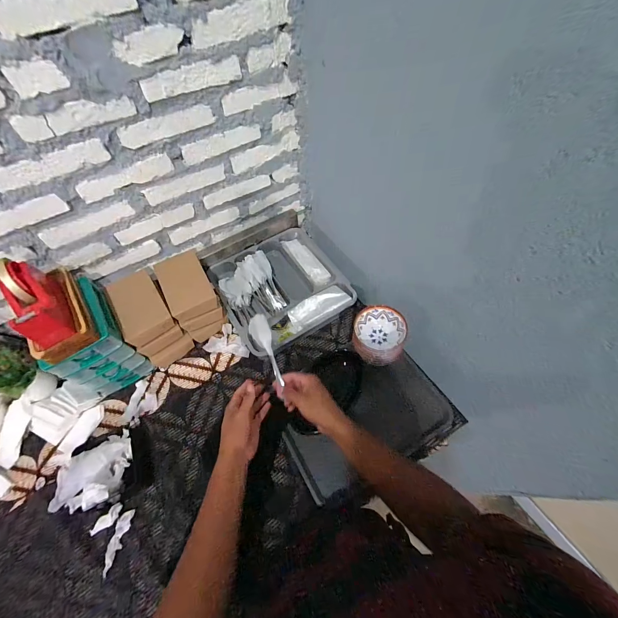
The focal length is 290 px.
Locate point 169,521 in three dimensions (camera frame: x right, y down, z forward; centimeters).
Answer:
(-29.2, 44.5, 61.0)

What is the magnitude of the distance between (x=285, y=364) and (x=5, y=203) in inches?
25.35

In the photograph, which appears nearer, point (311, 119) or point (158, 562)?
point (158, 562)

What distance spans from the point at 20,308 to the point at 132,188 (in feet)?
1.055

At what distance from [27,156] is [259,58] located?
0.473 metres

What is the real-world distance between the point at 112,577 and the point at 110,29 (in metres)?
0.958

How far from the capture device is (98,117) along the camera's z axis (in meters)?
0.528

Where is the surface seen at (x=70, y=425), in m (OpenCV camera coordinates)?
(-0.569, 0.279, 0.697)

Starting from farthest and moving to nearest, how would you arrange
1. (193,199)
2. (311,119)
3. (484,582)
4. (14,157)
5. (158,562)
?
(311,119)
(193,199)
(158,562)
(14,157)
(484,582)

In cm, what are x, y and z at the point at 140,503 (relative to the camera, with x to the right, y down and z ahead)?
(-35.5, 41.2, 61.6)

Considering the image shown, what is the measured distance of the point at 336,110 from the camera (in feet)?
2.626

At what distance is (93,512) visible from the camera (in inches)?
23.89

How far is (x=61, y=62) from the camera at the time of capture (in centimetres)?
45.2

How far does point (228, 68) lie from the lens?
0.586 meters

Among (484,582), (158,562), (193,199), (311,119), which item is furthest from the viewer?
(311,119)

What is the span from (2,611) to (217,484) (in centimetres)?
55.8

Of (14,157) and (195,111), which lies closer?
(14,157)

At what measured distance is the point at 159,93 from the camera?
55.2 cm

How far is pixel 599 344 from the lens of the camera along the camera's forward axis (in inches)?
16.62

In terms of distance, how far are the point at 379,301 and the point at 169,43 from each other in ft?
2.526

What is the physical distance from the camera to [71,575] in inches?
22.48

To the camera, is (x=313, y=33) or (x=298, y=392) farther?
(x=313, y=33)

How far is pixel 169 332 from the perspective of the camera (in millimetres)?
734
